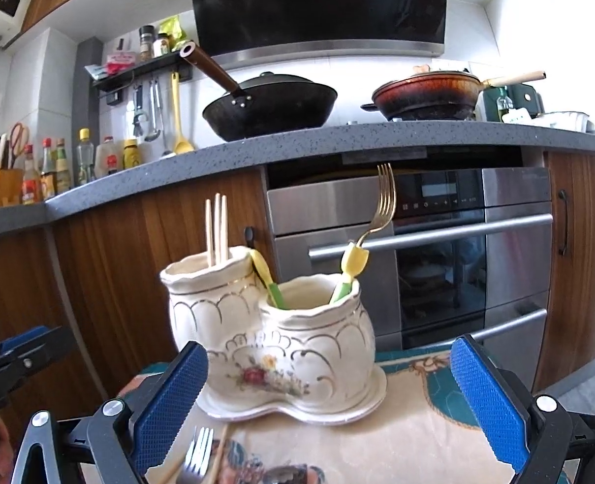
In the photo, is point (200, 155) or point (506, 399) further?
point (200, 155)

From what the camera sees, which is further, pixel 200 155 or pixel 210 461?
pixel 200 155

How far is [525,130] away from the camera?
0.436 m

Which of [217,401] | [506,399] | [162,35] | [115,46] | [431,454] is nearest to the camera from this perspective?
[506,399]

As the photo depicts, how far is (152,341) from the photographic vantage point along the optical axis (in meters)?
0.518

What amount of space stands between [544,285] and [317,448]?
632mm

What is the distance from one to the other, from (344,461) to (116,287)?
50.1 centimetres

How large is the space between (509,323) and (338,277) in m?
0.467

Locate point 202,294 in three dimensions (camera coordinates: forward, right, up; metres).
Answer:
(0.218, -0.072, -0.038)

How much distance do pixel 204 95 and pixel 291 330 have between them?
3.376 ft

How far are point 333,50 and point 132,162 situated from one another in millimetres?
804

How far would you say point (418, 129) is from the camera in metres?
0.438

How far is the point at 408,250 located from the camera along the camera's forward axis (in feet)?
1.628

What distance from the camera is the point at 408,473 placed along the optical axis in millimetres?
154

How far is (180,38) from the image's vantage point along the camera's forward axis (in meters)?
0.840

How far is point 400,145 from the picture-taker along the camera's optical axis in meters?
0.443

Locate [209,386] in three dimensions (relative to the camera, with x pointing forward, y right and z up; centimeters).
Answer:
(23.0, -7.8, -12.1)

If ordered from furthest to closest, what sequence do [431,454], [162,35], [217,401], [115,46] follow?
[115,46]
[162,35]
[217,401]
[431,454]

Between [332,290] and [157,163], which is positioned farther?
[157,163]

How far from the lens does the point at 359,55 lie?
3.150 ft

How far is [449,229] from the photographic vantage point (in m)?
0.453

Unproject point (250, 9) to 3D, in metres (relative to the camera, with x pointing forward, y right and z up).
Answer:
(0.789, -0.182, 0.777)

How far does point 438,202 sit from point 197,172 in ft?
1.326
